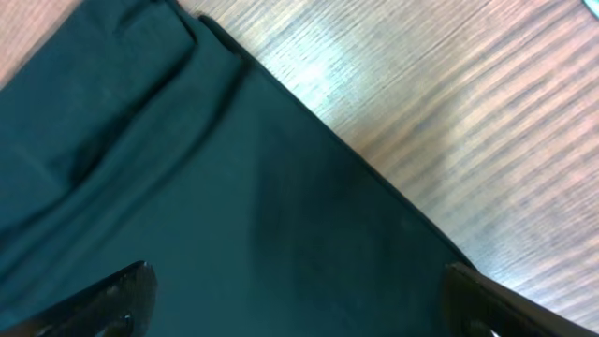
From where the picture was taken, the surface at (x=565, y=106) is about 6.4 inches away.
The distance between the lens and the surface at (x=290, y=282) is 8.1 inches.
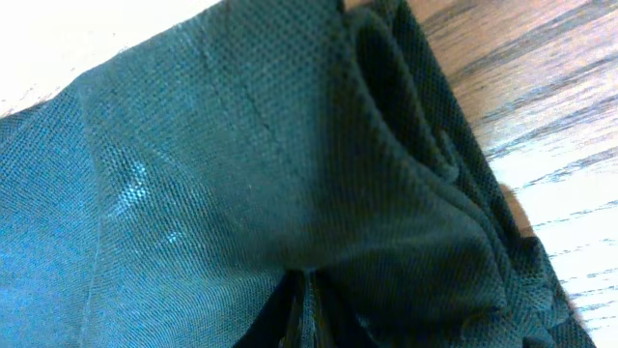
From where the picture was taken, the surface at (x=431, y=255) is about 2.8 inches away.
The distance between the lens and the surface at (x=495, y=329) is 2.8 inches.
